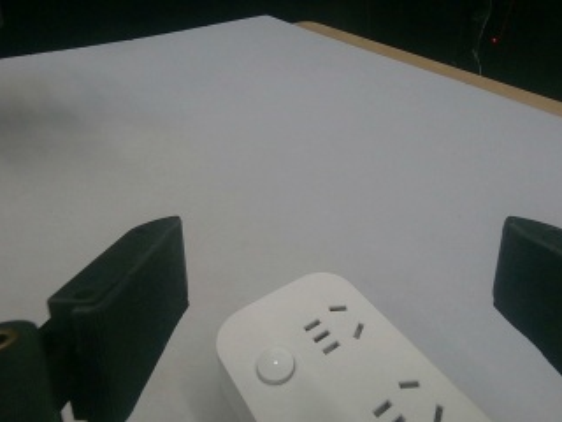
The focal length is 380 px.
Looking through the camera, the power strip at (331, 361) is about 5.8 inches away.
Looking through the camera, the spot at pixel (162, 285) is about 3.2 inches away.
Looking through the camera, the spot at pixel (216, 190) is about 11.1 inches away.
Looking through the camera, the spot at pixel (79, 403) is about 2.4 inches away.
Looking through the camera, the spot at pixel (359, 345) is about 6.1 inches away.
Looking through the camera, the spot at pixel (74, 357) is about 2.4 inches away.
